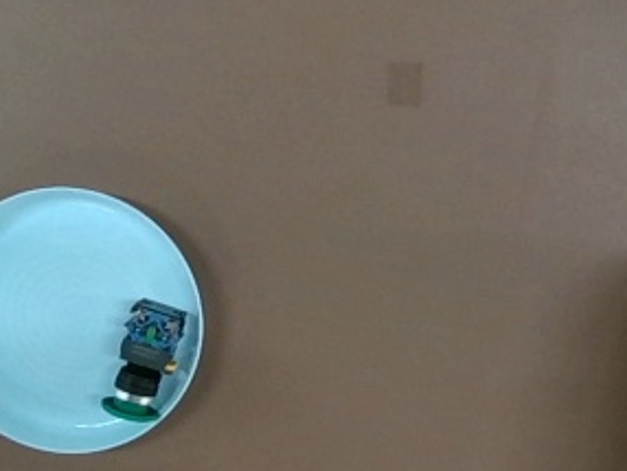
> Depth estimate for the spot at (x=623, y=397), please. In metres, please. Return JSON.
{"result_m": 0.587}
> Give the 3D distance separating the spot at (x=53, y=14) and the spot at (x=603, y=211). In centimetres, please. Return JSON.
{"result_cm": 39.4}
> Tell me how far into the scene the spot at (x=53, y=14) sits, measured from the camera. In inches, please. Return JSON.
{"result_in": 22.9}
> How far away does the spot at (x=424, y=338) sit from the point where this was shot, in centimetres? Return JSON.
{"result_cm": 59.1}
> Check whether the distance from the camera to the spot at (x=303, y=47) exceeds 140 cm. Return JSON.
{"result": false}
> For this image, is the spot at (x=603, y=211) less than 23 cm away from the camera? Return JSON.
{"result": false}
